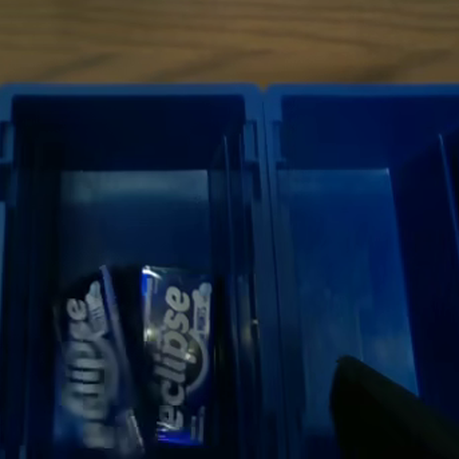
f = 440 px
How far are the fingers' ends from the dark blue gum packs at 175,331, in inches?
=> Roughly 3.9 inches
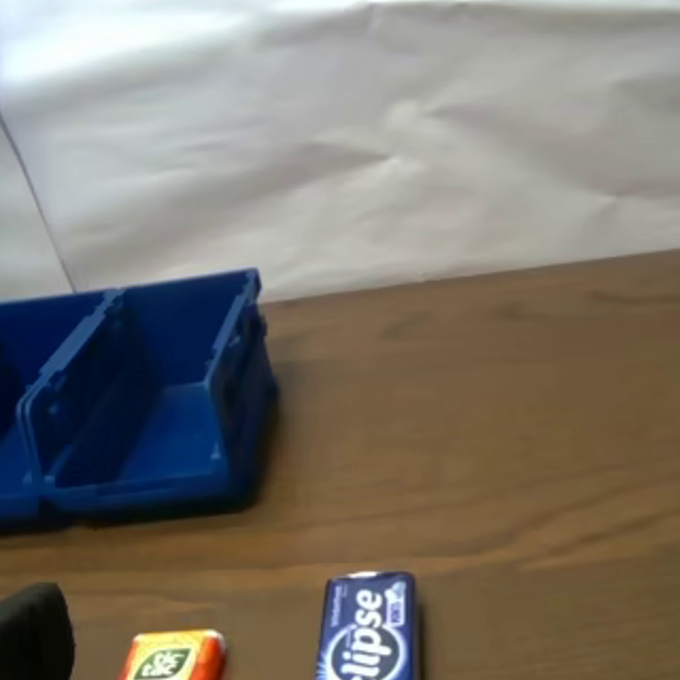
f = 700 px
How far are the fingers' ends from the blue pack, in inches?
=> Roughly 7.2 inches
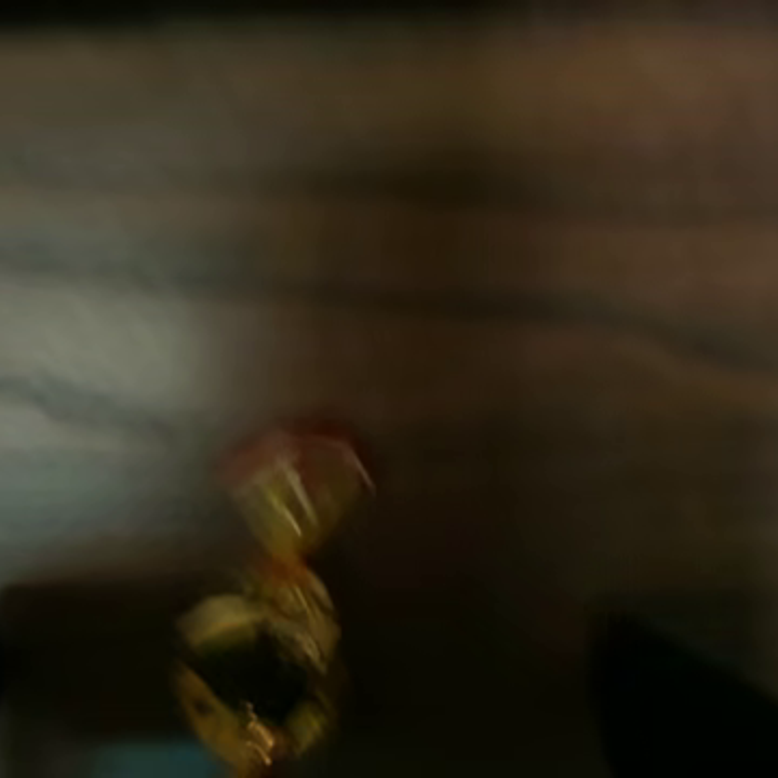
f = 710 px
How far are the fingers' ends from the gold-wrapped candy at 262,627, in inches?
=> Roughly 0.5 inches
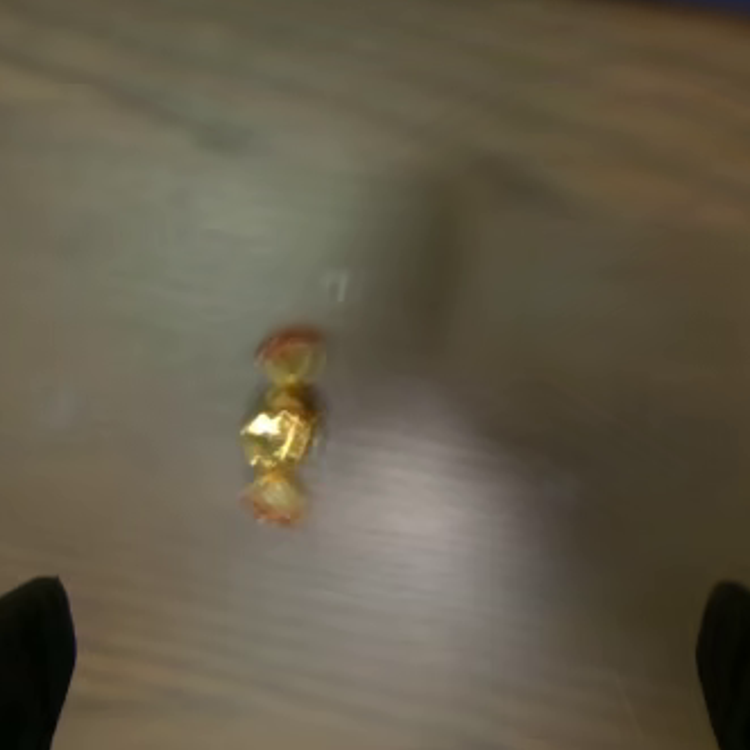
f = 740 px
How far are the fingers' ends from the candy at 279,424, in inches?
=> Roughly 5.1 inches
